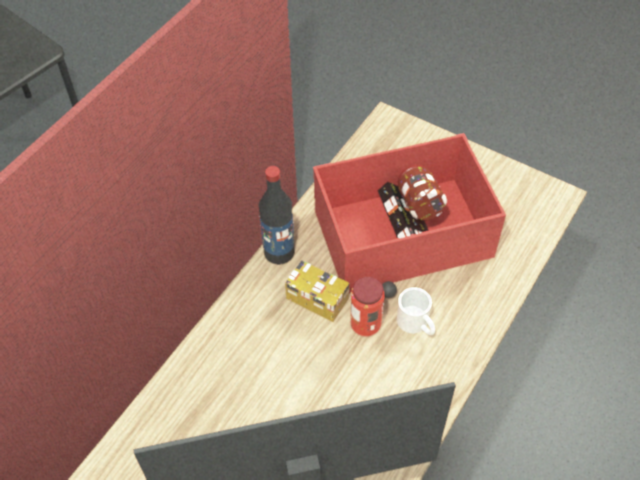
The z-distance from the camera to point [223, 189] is 8.1 feet.
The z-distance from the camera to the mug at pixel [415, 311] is 6.5 feet.
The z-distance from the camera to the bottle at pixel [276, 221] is 6.3 feet.
